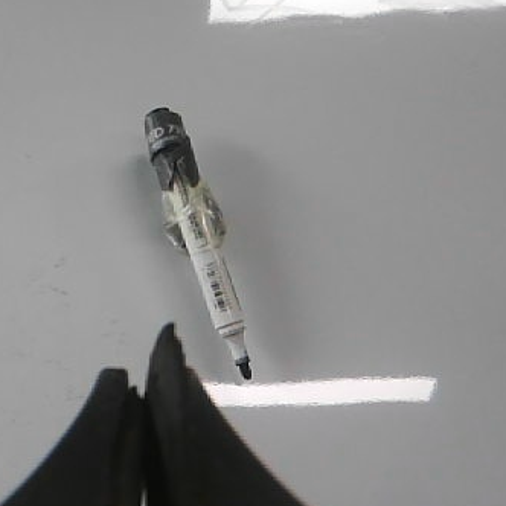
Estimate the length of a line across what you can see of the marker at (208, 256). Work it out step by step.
Real span ≈ 11.9 cm
Opposite edges: (147, 114), (243, 336)
Apparent span = √((243 - 147)² + (336 - 114)²) = 242 px
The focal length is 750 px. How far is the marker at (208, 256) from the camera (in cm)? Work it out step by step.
Distance = focal length · real span / apparent span = 750 · 11.9 / 242 = 36.9 cm
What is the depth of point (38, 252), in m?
0.382
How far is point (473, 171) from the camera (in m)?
0.389
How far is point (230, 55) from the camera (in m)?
0.405
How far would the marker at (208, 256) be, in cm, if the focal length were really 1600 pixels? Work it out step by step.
Distance = focal length · real span / apparent span = 1600 · 11.9 / 242 = 78.7 cm
